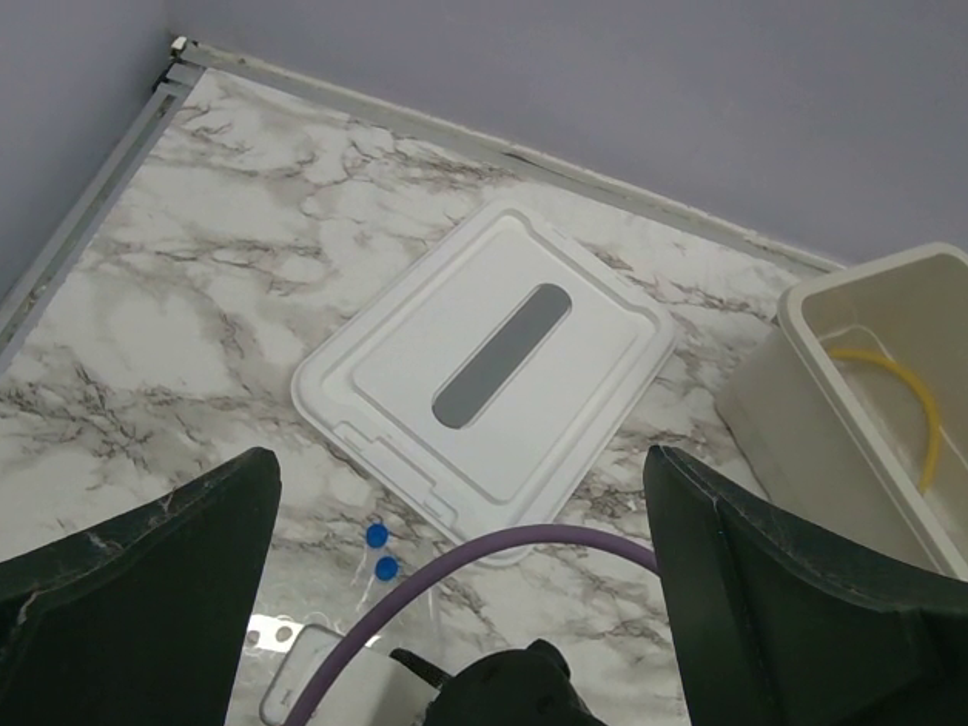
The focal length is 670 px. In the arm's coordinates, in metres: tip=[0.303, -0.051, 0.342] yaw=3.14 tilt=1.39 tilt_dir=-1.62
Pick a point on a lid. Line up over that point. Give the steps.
Lid: pixel (475, 384)
Going straight down, the gripper lands at: (354, 653)
Gap right in the image ≈ 0.072 m
Gap up in the image ≈ 0.194 m
Image right, in the arm's axes = (cos(yaw), sin(yaw)) = (cos(3.14), sin(3.14)) = (-1.000, 0.002)
Image up, in the arm's axes = (-sin(yaw), cos(yaw)) = (-0.002, -1.000)
Move = gap right × image right + gap up × image up = 0.072 × (-1.000, 0.002) + 0.194 × (-0.002, -1.000) = (-0.072, -0.194) m
New position = tip + move = (0.303, -0.051) + (-0.072, -0.194) = (0.231, -0.245) m
Length of the move = √((-0.072)² + (-0.194)²) = 0.207 m
Lined up before the move (within 0.02 m)? 0.207 ≥ 0.02, so no
